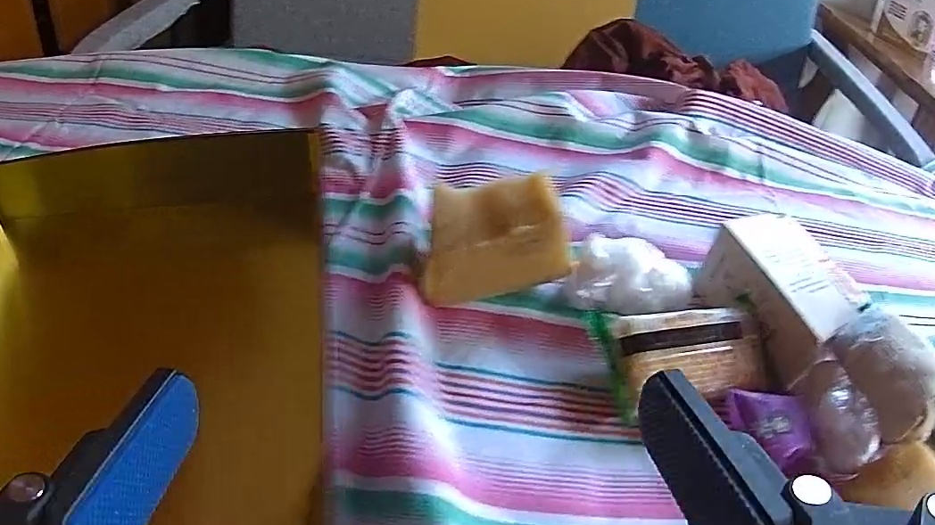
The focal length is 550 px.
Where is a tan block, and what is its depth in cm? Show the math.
Location: (494, 239)
Endpoints: (428, 247), (567, 230)
Apparent size = √((567 - 428)² + (247 - 230)²) = 140 px
Actual size ≈ 7.0 cm
Distance = focal length × actual size / apparent size = 550 × 7.0 / 140 = 27.5 cm
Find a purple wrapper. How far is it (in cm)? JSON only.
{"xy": [775, 426], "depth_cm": 20.1}
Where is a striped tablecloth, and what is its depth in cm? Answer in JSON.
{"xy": [517, 488], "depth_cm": 21.2}
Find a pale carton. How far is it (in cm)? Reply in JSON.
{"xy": [780, 279], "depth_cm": 25.1}
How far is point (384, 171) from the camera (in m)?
0.371
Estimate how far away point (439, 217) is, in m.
0.286
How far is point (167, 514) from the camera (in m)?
0.194
